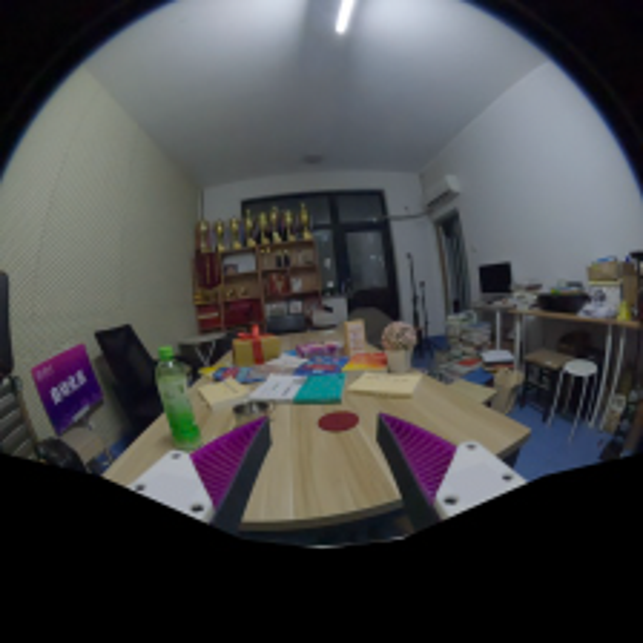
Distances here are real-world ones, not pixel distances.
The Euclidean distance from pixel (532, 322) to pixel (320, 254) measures 2.9 metres.
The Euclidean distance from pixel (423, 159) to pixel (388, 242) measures 1.5 metres.
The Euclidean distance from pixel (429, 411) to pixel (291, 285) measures 2.9 metres.
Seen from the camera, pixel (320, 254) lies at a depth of 3.6 metres.
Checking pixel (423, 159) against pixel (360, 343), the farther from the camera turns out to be pixel (423, 159).
